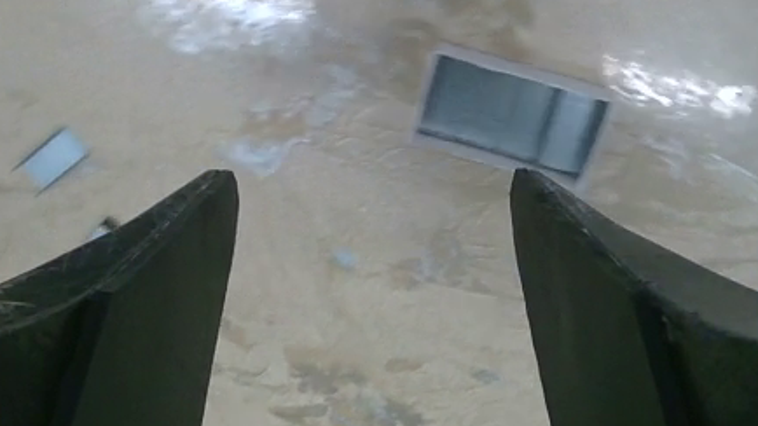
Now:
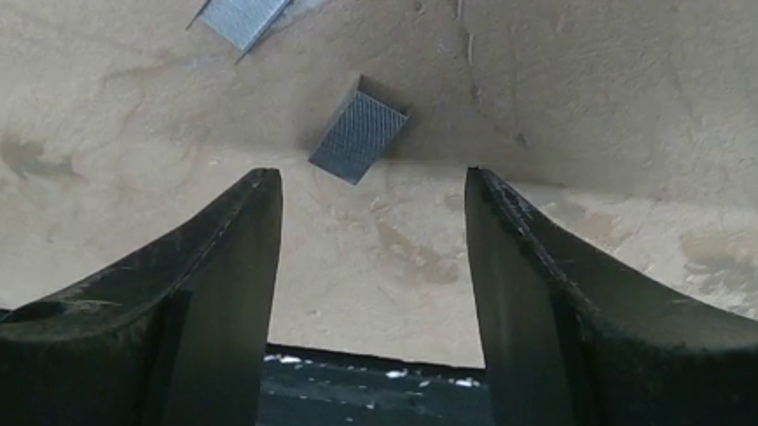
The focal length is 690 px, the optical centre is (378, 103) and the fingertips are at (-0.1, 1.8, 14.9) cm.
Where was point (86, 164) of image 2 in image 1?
out of view
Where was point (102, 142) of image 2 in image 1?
out of view
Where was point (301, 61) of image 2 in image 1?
[76, 203]
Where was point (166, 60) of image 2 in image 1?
out of view
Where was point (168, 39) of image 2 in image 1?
out of view
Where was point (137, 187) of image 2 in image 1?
out of view
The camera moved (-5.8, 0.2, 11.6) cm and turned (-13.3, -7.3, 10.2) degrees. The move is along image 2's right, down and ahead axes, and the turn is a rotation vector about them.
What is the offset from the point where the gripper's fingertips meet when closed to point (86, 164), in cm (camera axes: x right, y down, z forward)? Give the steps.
Same point in image 1: out of view, so can't triangulate
Estimated depth ≈ 17.9 cm
Right of the camera = (x − centre x) × depth / focal length = (86 − 378) × 17.9 / 690 = -7.6 cm
Down from the camera = (y − centre y) × depth / focal length = (164 − 103) × 17.9 / 690 = 1.6 cm
Offset = (right, down, depth) − fingertips = (-7.6, 1.6, 17.9) − (-0.1, 1.8, 14.9) = (-7.5, -0.2, 3.0) cm
Between the fingers? no
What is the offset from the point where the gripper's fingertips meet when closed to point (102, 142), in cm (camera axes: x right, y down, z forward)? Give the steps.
Same point in image 1: out of view, so can't triangulate
Estimated depth ≈ 17.3 cm
Right of the camera = (x − centre x) × depth / focal length = (102 − 378) × 17.3 / 690 = -6.9 cm
Down from the camera = (y − centre y) × depth / focal length = (142 − 103) × 17.3 / 690 = 1.0 cm
Offset = (right, down, depth) − fingertips = (-6.9, 1.0, 17.3) − (-0.1, 1.8, 14.9) = (-6.8, -0.8, 2.4) cm
Between the fingers? no
